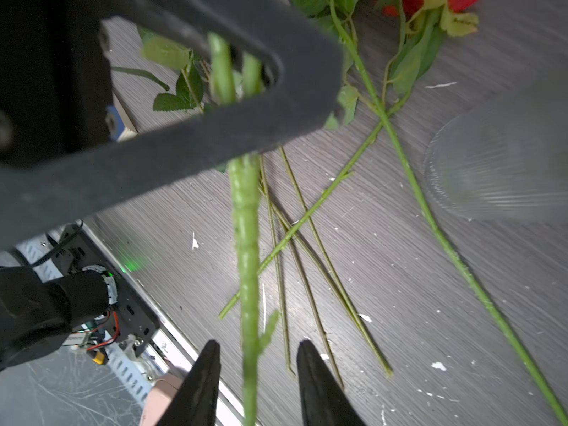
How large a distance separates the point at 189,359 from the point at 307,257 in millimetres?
201

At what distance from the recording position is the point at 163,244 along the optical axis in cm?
29.7

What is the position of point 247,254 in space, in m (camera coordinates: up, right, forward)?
(-0.012, -0.012, 0.075)

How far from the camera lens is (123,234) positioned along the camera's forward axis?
0.31 metres

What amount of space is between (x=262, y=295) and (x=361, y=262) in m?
0.11

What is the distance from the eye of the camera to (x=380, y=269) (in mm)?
246

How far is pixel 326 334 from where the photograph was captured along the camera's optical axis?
0.26 m

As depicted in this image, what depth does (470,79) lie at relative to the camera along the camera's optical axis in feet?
0.73

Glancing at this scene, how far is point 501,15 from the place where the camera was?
217 mm

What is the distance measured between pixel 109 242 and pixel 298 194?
27.5 cm

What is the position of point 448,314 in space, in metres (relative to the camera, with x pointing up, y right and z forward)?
(-0.088, 0.150, 0.237)

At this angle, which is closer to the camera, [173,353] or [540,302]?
[540,302]

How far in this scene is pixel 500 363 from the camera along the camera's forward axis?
0.757ft

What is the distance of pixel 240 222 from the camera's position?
75 millimetres

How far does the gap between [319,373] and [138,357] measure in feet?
1.13

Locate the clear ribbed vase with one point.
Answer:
(525, 166)

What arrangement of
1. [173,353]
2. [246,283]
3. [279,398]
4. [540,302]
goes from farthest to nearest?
[173,353] > [279,398] > [540,302] > [246,283]

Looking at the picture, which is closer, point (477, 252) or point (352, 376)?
point (477, 252)
